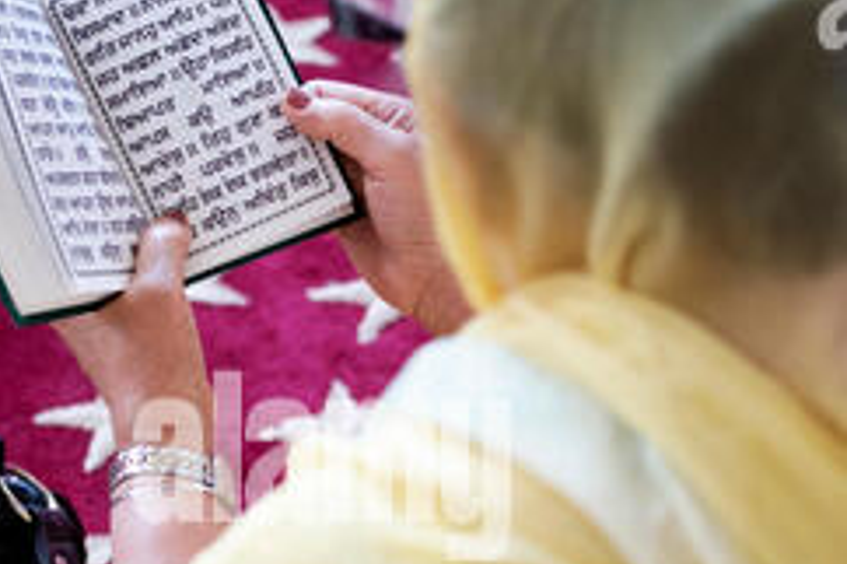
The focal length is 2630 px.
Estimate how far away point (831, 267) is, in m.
1.01
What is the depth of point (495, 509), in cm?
100.2
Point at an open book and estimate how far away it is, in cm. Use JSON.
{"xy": [110, 113], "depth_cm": 139.9}
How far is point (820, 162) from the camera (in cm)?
100.6
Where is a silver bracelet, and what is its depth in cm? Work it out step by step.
Pixel: (162, 471)
Edges: (110, 467), (215, 474)
Apparent span = sqrt((215 - 110)^2 + (474 - 467)^2) = 105 px
Actual span: about 5.5 cm
Depth = focal length * actual span / apparent span = 2630 * 5.5 / 105 = 137.8 cm
